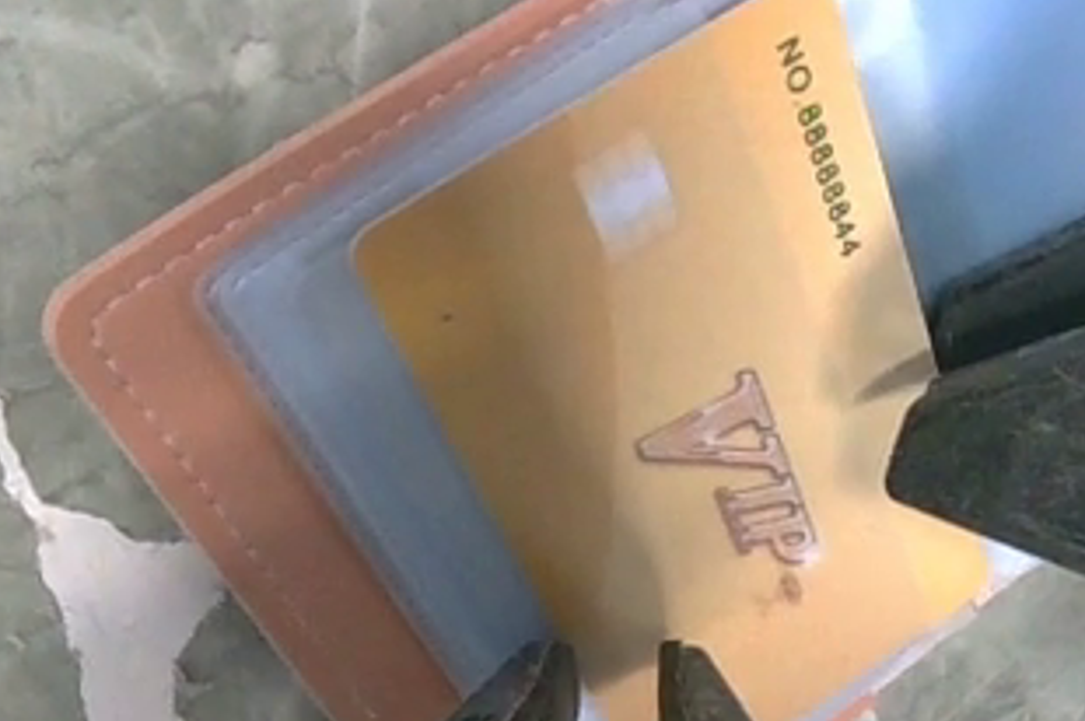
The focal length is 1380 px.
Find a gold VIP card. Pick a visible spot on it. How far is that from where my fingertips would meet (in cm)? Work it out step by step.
Where the fingertips would meet: at (673, 682), depth ≈ 14.9 cm
Gold VIP card: at (652, 316), depth ≈ 13.9 cm
Ahead = object depth - fingertip depth = 13.9 - 14.9 = -1.0 cm
Right of the fingertips ≈ -0.2 cm
Down from the fingertips ≈ -3.8 cm
Total distance = √(ahead² + right² + down²) = √((-1.0)² + (-0.2)² + (-3.8)²) = 3.9 cm
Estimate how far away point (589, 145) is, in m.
0.13
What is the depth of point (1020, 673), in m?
0.21
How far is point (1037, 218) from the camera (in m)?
0.16
